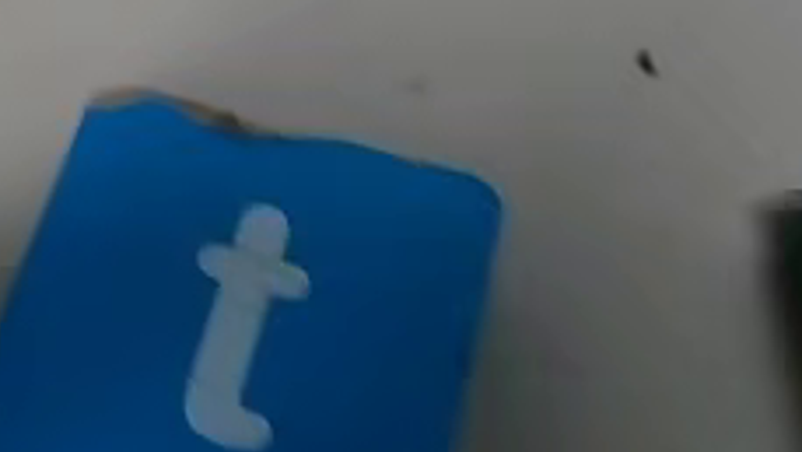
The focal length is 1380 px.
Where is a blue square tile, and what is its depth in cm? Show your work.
Location: (218, 394)
Endpoints: (17, 287), (459, 410)
Apparent size = sqrt((459 - 17)^2 + (410 - 287)^2) = 459 px
True size: about 3.1 cm
Depth = focal length * true size / apparent size = 1380 * 3.1 / 459 = 9.3 cm
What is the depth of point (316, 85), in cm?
11.4
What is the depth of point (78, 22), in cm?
11.8
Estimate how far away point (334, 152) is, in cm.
10.1
